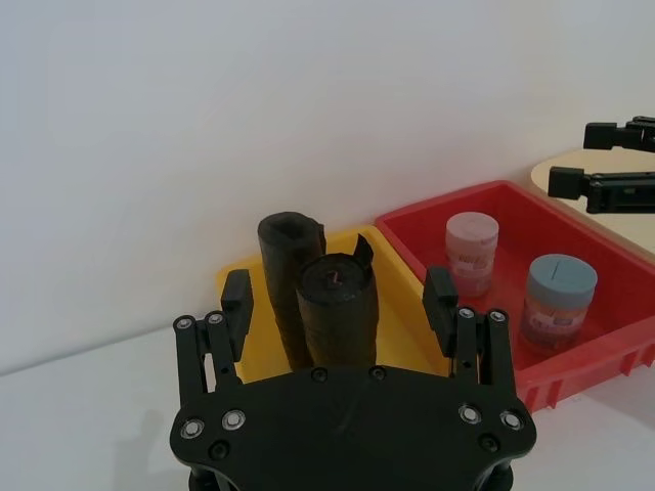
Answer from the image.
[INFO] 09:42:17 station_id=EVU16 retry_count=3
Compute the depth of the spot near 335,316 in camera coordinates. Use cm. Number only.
22.8
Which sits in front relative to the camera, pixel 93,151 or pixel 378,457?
pixel 378,457
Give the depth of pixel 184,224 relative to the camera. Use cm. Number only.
40.6
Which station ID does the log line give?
EVU16
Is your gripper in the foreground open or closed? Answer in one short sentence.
The gripper is open.
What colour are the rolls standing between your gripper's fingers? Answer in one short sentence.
The rolls are black.
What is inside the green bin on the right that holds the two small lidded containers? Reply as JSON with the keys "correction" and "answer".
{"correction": "The bin on the right is red, not green.", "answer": "Two small lidded containers, one with a pinkish lid and one with a grey-blue lid."}
